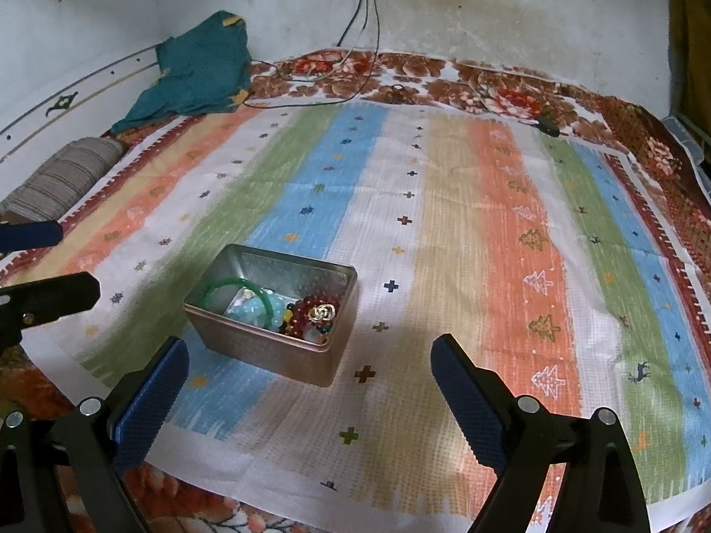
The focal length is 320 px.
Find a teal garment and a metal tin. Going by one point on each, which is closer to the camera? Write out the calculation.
Teal garment: at (205, 65), depth ~ 89.4 cm
Metal tin: at (285, 274), depth ~ 32.6 cm
Compare the depths: 32.6 < 89.4
Closer to the camera: metal tin
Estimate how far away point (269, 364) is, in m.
0.275
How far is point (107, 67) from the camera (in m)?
0.849
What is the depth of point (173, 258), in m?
0.406
